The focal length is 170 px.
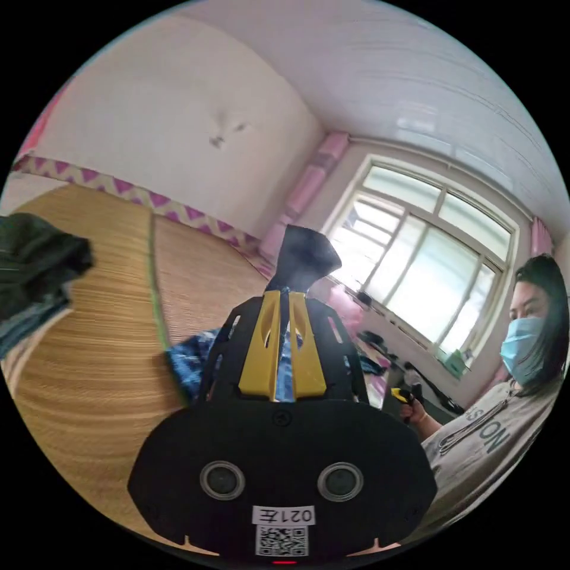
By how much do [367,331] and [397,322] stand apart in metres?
0.385

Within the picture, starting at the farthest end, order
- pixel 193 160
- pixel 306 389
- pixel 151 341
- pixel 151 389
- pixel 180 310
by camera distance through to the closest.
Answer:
pixel 193 160 > pixel 180 310 > pixel 151 341 > pixel 151 389 > pixel 306 389

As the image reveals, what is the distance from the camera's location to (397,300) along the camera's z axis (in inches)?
68.92

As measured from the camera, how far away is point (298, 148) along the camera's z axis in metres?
1.996

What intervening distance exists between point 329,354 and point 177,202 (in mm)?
2308

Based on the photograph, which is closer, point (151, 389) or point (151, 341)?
point (151, 389)

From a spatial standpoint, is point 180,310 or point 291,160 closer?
point 180,310

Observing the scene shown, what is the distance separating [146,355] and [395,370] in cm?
193.9

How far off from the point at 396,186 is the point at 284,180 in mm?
1661

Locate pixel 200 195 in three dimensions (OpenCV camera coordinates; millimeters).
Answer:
(-1068, -1203, 1757)

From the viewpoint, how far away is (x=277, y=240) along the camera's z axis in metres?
2.515

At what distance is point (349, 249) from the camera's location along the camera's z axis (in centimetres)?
217.1

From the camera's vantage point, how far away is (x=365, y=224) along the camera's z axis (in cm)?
206.1

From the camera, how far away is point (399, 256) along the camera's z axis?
1762 mm

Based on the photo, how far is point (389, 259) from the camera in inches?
71.86

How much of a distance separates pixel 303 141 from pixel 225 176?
1301 millimetres

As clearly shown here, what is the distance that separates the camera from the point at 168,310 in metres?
0.505

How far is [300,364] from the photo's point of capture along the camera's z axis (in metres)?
0.072

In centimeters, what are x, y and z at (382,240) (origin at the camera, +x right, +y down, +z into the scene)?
(124.9, -65.1, 190.3)

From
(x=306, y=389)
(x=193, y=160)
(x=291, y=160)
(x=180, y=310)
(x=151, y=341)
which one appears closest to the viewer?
(x=306, y=389)

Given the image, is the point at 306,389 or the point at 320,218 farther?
the point at 320,218

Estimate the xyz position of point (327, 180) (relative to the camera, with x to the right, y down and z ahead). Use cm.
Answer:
(63.6, -167.5, 220.1)

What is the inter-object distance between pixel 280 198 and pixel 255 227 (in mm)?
622
